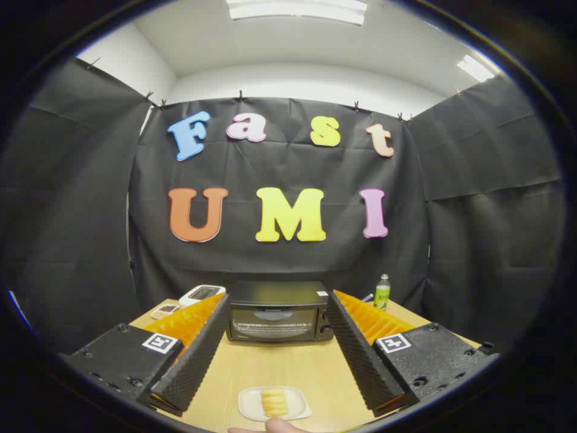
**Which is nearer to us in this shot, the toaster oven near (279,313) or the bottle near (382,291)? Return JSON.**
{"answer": "toaster oven"}

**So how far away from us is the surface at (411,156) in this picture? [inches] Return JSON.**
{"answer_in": 44.0}

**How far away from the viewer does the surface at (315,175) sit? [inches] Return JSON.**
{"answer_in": 40.8}

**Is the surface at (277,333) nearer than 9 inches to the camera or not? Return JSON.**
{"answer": false}

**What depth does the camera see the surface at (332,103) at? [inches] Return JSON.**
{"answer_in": 44.7}

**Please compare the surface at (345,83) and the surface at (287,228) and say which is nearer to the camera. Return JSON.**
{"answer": "surface at (287,228)"}

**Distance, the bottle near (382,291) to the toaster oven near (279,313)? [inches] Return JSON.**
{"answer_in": 17.8}

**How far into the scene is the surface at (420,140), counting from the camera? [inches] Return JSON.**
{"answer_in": 42.5}

